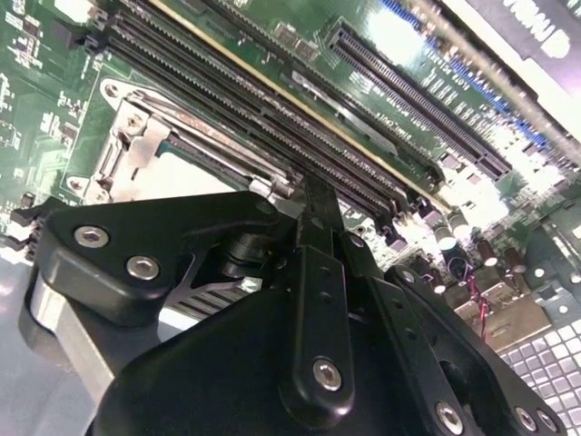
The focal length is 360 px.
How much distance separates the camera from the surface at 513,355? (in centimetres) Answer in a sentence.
Relative to the camera, the surface at 513,355 sits at a depth of 17.2 cm.
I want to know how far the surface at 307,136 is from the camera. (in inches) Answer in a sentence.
Along the camera's viewing axis, the surface at 307,136 is 5.8 in out.
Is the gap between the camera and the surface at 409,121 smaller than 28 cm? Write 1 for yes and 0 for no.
1
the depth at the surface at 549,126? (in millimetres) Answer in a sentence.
The distance between the lens and the surface at 549,126 is 69 mm.
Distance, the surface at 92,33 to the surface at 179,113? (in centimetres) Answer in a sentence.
The vector from the surface at 92,33 to the surface at 179,113 has a length of 3.9 cm.
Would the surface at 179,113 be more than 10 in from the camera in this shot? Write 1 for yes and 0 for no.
0
